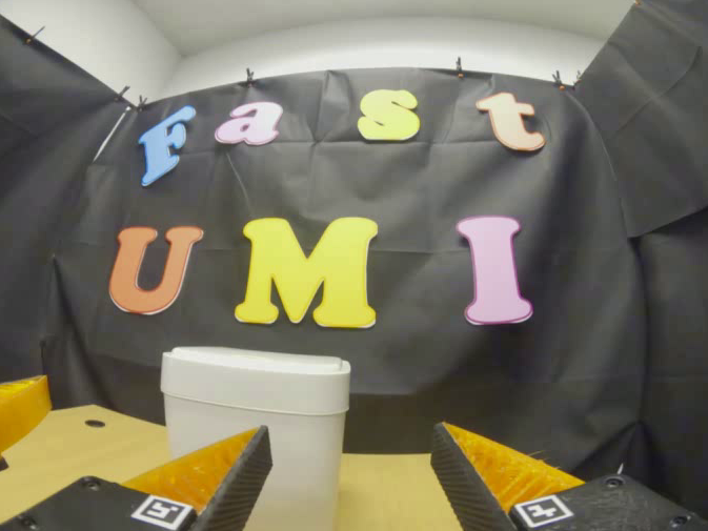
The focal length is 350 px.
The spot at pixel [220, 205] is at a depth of 91.2 centimetres.
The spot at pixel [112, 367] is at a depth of 75.7 centimetres.
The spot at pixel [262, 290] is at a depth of 82.0 centimetres.
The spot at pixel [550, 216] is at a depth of 75.7 centimetres.
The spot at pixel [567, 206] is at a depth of 75.7 centimetres.
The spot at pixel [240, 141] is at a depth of 98.3 centimetres.
